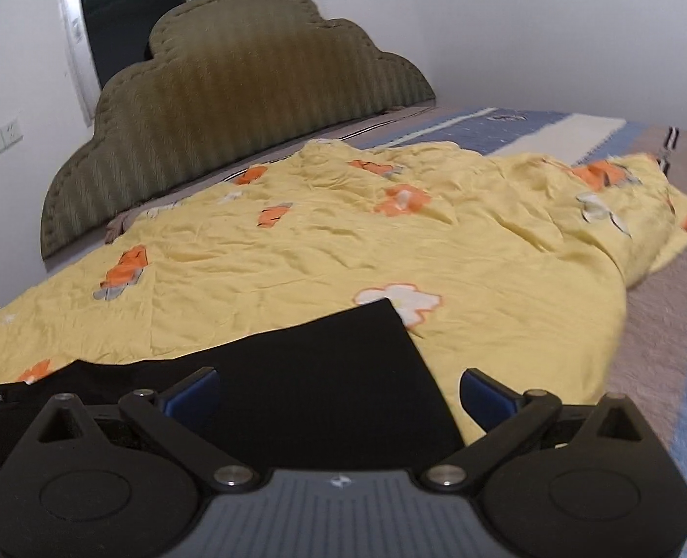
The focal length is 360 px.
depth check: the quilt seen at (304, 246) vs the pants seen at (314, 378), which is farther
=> the quilt
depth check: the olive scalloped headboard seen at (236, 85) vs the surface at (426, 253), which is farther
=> the olive scalloped headboard seen at (236, 85)
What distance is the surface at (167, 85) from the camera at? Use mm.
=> 1168 millimetres
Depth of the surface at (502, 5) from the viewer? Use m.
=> 1.357 metres
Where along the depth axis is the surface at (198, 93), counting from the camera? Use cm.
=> 125.1 centimetres
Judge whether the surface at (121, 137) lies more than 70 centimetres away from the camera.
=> yes
